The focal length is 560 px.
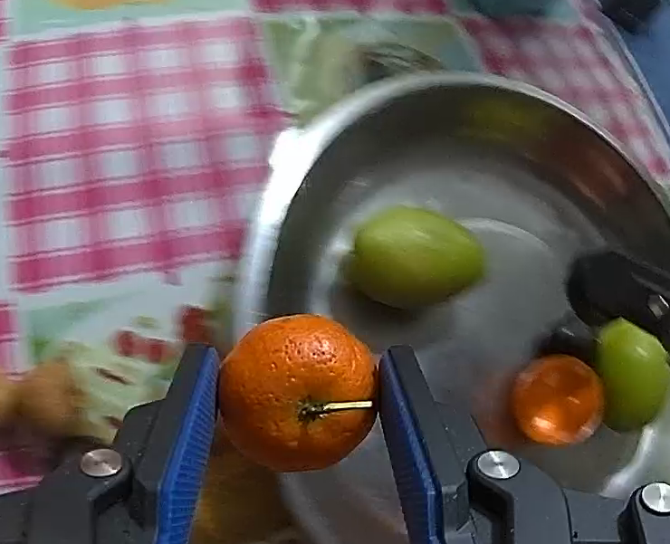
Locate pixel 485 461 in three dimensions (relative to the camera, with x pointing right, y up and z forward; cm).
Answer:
(2.3, -2.9, 7.9)

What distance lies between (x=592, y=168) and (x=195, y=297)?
20.1 cm

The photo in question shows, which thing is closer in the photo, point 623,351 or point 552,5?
point 623,351

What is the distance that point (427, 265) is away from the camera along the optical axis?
0.195 m

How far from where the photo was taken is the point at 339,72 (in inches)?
10.03

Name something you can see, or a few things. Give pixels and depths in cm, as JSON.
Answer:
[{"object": "orange", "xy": [299, 392], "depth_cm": 11.3}, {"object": "tablecloth", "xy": [120, 82], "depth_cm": 22.0}, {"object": "metal bowl", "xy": [473, 105], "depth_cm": 24.2}]

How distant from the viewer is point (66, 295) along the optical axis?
0.188 meters

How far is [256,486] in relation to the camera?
0.613ft

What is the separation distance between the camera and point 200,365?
0.105m

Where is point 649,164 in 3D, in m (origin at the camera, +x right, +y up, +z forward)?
(0.199, 0.062, 0.305)

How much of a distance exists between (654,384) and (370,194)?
0.491ft

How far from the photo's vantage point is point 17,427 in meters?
0.168

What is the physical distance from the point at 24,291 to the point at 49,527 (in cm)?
14.7

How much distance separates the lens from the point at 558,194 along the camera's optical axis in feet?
0.873

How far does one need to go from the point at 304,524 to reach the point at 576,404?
4.39 inches

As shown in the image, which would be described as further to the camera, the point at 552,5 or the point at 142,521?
the point at 552,5

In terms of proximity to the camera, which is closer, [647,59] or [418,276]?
[418,276]

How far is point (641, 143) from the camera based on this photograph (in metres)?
0.309
